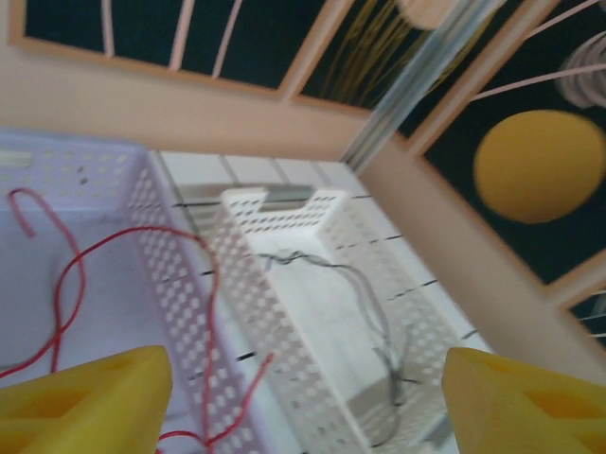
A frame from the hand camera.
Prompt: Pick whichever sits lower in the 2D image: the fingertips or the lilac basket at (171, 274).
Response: the fingertips

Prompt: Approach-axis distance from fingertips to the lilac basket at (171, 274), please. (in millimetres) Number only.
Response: 202

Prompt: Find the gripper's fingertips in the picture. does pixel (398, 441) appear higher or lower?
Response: lower

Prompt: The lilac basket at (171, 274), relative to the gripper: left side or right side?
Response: left

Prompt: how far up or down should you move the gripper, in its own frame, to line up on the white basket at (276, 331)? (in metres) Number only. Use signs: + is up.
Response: -0.157

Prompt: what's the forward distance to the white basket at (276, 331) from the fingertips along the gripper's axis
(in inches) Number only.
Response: 7.4

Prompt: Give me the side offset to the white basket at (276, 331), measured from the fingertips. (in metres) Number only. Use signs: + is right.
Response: -0.025

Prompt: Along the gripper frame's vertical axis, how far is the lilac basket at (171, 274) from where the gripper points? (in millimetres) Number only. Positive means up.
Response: -106

